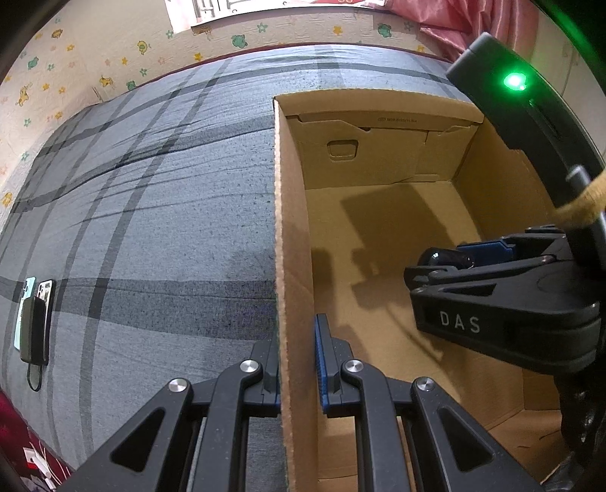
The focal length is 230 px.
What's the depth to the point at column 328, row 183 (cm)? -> 24 centimeters.
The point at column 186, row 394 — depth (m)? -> 0.06 meters from the camera.
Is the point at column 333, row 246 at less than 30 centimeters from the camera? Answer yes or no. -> Yes.
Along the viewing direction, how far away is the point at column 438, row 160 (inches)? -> It's about 8 inches away.
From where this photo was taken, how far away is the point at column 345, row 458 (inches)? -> Around 5 inches.
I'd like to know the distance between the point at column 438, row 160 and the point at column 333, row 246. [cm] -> Roughly 16 centimeters.
